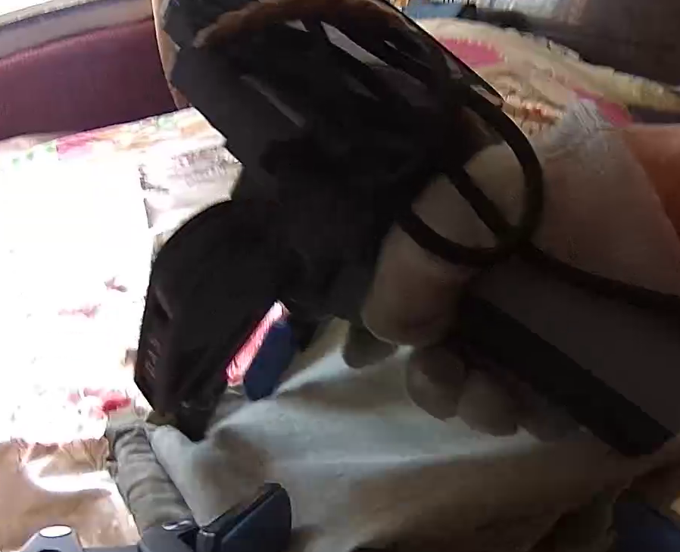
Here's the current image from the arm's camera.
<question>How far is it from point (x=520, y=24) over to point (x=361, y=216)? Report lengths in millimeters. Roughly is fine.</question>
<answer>1413 mm.</answer>
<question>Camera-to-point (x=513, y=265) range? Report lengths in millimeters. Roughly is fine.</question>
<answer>130 mm.</answer>
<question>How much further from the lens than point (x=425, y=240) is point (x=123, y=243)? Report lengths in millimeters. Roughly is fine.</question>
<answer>417 mm.</answer>
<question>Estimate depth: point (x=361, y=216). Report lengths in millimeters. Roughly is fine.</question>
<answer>137 mm.</answer>
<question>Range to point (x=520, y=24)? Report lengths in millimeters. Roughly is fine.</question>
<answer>1314 mm.</answer>
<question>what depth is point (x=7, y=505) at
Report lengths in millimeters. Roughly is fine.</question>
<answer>233 mm.</answer>
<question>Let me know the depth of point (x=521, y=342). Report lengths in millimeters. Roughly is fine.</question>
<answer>132 mm.</answer>
